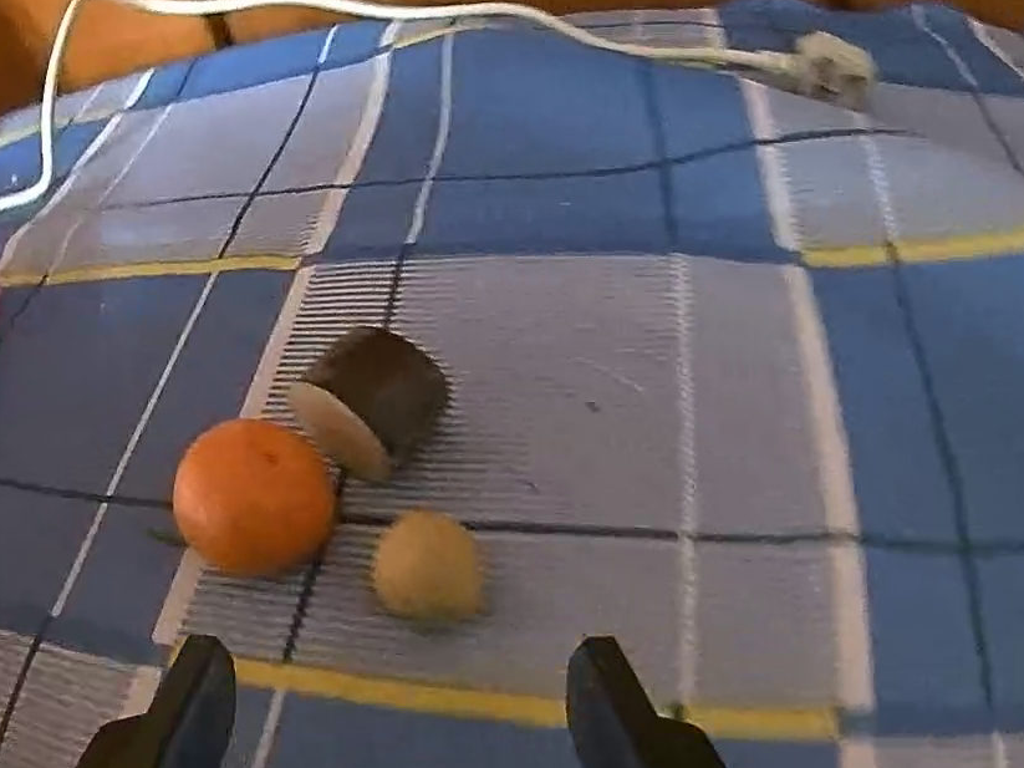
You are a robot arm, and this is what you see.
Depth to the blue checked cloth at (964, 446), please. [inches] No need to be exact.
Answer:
7 in
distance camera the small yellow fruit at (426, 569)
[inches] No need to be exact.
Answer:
7 in
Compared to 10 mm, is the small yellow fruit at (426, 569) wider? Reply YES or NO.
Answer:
YES
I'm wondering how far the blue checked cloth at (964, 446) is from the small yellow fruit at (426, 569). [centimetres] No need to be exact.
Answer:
15 cm
